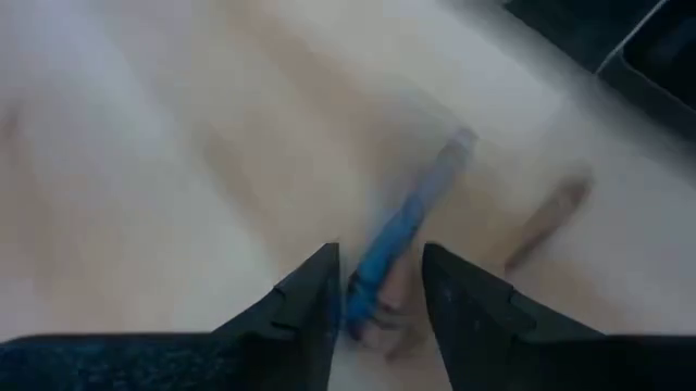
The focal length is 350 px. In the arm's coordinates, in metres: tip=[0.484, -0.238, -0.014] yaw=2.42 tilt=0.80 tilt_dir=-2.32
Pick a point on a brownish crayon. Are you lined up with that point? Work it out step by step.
Brownish crayon: pixel (550, 221)
Going straight down, the gripper lands at: (383, 260)
Gap right in the picture ≈ 0.048 m
Gap up in the picture ≈ 0.009 m
Picture right, in the arm's axes = (cos(yaw), sin(yaw)) = (cos(2.42), sin(2.42)) = (-0.751, 0.661)
Picture up, in the arm's axes = (-sin(yaw), cos(yaw)) = (-0.661, -0.751)
Move = gap right * picture right + gap up * picture up = 0.048 * (-0.751, 0.661) + 0.009 * (-0.661, -0.751) = (-0.042, 0.025) m
New position = tip + move = (0.484, -0.238) + (-0.042, 0.025) = (0.442, -0.213) m
Length of the move = sqrt((-0.042)^2 + 0.025^2) = 0.049 m
Lined up (within 0.02 m)? 0.049 >= 0.02, so no
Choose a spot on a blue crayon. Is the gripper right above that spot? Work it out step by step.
Blue crayon: pixel (405, 227)
Going straight down, the gripper lands at: (383, 260)
Gap right in the picture ≈ 0.005 m
Gap up in the picture ≈ 0.005 m
Picture right, in the arm's axes = (cos(yaw), sin(yaw)) = (cos(2.42), sin(2.42)) = (-0.751, 0.661)
Picture up, in the arm's axes = (-sin(yaw), cos(yaw)) = (-0.661, -0.751)
Move = gap right * picture right + gap up * picture up = 0.005 * (-0.751, 0.661) + 0.005 * (-0.661, -0.751) = (-0.007, 0.000) m
New position = tip + move = (0.484, -0.238) + (-0.007, 0.000) = (0.477, -0.238) m
Length of the move = sqrt((-0.007)^2 + 0.000^2) = 0.007 m
Lined up (within 0.02 m)? 0.007 < 0.02, so yes
